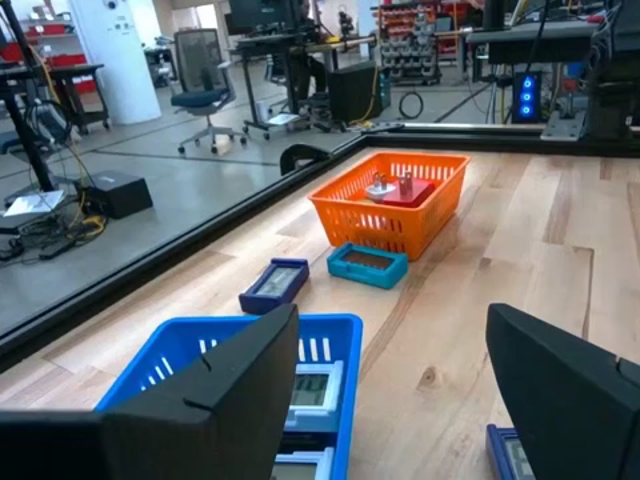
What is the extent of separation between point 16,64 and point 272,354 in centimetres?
368.2

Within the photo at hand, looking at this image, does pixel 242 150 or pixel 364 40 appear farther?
pixel 364 40

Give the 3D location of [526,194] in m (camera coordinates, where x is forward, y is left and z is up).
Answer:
(0.488, -0.242, 0.054)

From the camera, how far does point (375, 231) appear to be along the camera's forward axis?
0.382 metres

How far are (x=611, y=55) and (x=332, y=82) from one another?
4.164 m

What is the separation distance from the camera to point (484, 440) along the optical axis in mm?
213

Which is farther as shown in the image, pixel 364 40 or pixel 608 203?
pixel 364 40

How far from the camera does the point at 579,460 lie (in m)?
0.066

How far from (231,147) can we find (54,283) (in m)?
2.495

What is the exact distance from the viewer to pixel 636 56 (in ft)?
1.633

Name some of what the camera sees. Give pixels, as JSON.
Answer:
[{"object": "blue basket", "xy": [344, 350]}]

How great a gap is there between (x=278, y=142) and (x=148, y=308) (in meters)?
4.193

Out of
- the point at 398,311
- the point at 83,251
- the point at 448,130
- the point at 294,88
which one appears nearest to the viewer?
the point at 398,311

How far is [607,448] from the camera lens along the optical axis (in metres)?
0.060

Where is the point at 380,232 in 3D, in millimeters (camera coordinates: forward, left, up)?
(380, -54, 6)

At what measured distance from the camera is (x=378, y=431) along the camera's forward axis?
229 millimetres

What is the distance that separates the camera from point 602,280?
0.319 metres

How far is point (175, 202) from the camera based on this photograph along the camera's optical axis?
10.680 feet
